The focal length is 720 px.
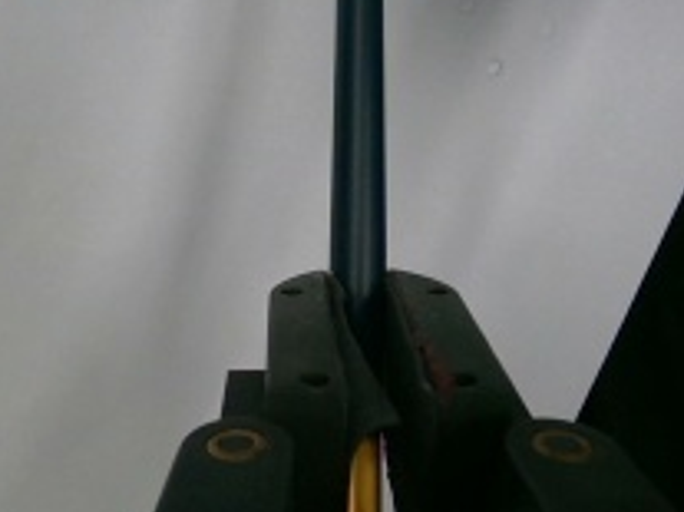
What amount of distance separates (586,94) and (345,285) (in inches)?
4.35

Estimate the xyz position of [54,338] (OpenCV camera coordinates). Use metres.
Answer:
(-0.068, 0.019, 0.164)

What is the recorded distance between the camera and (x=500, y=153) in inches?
6.85

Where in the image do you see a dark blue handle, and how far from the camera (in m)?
(358,100), 0.089 m

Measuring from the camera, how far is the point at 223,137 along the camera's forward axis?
16.4cm

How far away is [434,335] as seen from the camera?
0.084m

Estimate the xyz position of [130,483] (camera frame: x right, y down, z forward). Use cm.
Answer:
(-5.2, 5.6, 17.0)

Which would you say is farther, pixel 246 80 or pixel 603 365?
pixel 603 365

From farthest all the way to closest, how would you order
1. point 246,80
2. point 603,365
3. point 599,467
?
point 603,365
point 246,80
point 599,467

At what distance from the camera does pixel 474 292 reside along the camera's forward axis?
0.177 m

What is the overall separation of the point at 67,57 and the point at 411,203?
3.32 inches

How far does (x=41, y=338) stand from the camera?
16.3 cm

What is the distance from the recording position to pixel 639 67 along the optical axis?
17.6cm

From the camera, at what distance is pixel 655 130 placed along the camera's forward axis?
179mm

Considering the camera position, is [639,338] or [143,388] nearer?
[143,388]

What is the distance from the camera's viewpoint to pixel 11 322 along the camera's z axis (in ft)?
0.531

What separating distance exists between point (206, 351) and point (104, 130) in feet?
0.185
